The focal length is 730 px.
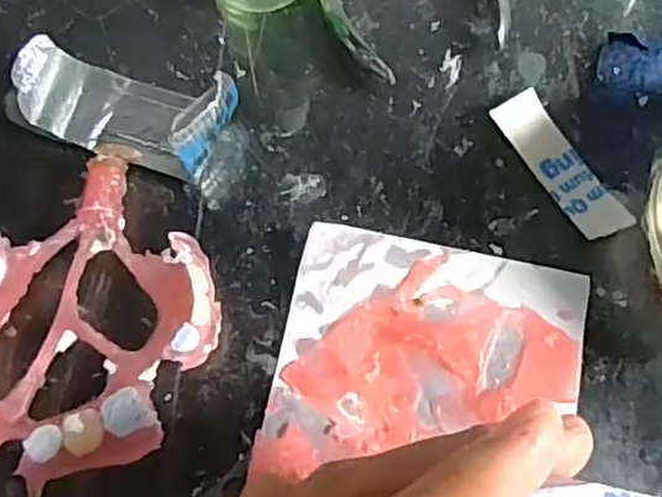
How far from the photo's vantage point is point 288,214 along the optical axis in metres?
0.209

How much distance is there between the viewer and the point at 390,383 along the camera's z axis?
19.4 cm

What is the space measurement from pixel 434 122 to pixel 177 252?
3.33 inches

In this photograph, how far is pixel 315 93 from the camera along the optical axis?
221mm

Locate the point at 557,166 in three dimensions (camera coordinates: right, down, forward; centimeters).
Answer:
(6.4, -2.4, 21.0)

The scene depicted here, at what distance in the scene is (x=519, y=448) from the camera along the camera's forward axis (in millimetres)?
113

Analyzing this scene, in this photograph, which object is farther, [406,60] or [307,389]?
[406,60]

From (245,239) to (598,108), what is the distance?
109 mm

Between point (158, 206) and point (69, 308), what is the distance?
37mm

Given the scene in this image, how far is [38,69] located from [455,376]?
0.479 ft

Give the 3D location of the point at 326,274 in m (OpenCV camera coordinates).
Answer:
(-0.001, 0.007, 0.201)

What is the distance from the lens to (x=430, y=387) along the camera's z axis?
19.3 centimetres

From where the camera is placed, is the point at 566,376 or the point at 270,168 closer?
the point at 566,376

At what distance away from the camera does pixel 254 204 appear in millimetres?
210

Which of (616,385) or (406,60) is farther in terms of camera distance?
(406,60)

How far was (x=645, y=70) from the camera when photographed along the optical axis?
0.214 meters

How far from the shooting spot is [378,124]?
21.8 cm

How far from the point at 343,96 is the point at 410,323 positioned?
0.072 metres

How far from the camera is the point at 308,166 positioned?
0.213 metres

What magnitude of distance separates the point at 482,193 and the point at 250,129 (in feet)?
0.230

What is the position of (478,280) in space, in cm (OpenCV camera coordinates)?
(3.9, 0.8, 20.0)
